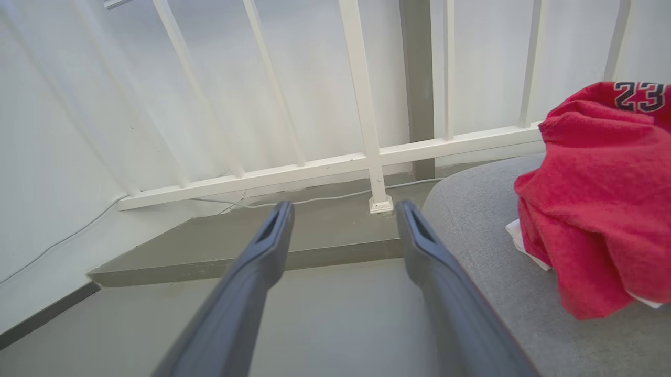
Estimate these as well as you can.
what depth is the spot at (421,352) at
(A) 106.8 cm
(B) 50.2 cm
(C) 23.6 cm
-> (B) 50.2 cm
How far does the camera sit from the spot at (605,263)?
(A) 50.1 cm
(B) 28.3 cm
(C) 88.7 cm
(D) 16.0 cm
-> (D) 16.0 cm
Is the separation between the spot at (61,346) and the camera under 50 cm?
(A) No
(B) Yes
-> (A) No
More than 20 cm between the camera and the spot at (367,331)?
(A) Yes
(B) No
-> (A) Yes
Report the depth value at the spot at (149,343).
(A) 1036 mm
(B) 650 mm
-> (B) 650 mm
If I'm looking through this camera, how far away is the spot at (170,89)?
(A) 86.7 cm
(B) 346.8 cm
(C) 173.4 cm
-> (A) 86.7 cm
